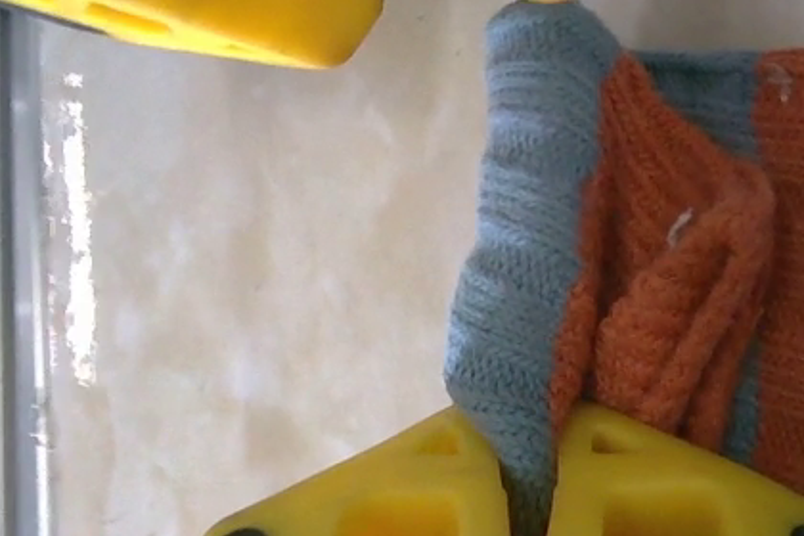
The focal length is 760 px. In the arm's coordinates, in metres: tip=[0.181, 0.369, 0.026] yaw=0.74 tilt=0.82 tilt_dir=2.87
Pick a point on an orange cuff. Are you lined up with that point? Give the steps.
Orange cuff: pixel (669, 291)
Where the gripper would land if it went straight down: (562, 435)
Error right in the picture: about 0.020 m
Error up in the picture: about 0.019 m
Picture right, in the arm's axes = (cos(yaw), sin(yaw)) = (cos(0.74), sin(0.74)) = (0.738, 0.674)
Picture up, in the arm's axes = (-sin(yaw), cos(yaw)) = (-0.674, 0.738)
Move = error right * picture right + error up * picture up = 0.020 * (0.738, 0.674) + 0.019 * (-0.674, 0.738) = (0.002, 0.028) m
Target = tip + move = (0.181, 0.369) + (0.002, 0.028) = (0.183, 0.397) m
Length of the move = sqrt(0.002^2 + 0.028^2) = 0.028 m
Lined up (within 0.02 m)? 0.028 >= 0.02, so no
